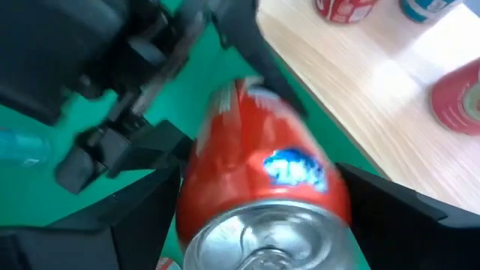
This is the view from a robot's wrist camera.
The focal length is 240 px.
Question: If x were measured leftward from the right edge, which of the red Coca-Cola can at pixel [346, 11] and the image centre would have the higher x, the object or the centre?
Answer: the centre

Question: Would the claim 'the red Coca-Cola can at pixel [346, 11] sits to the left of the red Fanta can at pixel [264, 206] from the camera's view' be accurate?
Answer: no

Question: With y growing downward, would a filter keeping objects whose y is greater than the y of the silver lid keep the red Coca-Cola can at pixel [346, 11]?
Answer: no

